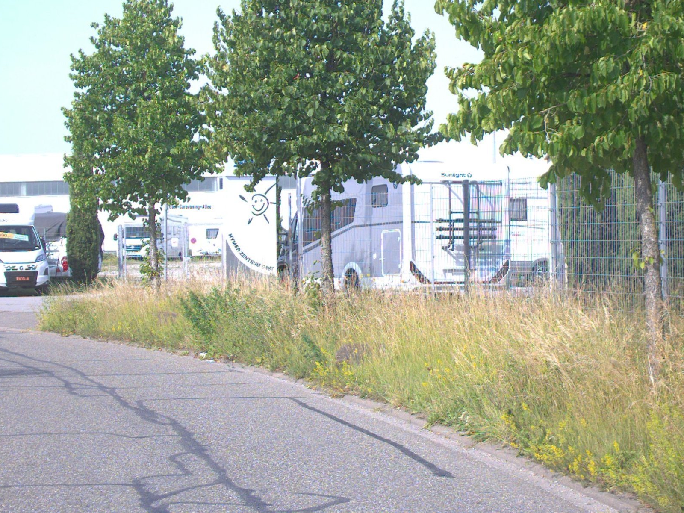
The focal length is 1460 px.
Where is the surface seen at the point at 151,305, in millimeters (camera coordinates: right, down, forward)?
(-2897, 731, 22182)

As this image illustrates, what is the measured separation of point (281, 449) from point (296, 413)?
80.9 inches

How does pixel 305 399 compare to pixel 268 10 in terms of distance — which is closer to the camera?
pixel 305 399

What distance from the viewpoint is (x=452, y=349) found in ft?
41.8

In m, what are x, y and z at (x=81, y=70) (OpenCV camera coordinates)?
(-4.34, -3.08, 24.34)

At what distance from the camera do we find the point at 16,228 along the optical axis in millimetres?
42470

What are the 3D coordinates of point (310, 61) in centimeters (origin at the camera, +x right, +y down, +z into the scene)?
(-36, -223, 1691)

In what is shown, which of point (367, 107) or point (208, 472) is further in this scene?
point (367, 107)

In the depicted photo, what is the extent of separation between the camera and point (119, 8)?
24.6 metres

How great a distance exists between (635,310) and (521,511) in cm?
387

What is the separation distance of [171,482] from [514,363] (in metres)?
3.01

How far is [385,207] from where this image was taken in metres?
28.4

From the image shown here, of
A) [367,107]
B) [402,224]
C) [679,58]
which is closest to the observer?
[679,58]

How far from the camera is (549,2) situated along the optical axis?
10.3 meters

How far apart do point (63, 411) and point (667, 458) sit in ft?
20.3

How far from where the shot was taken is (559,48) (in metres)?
9.77

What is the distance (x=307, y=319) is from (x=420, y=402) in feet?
16.0

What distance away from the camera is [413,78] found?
1769cm

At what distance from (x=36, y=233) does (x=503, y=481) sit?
35.3 metres

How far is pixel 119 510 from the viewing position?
7734 mm

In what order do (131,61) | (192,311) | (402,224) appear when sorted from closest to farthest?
1. (192,311)
2. (131,61)
3. (402,224)

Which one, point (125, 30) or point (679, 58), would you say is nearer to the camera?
point (679, 58)

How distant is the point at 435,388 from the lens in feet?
40.3
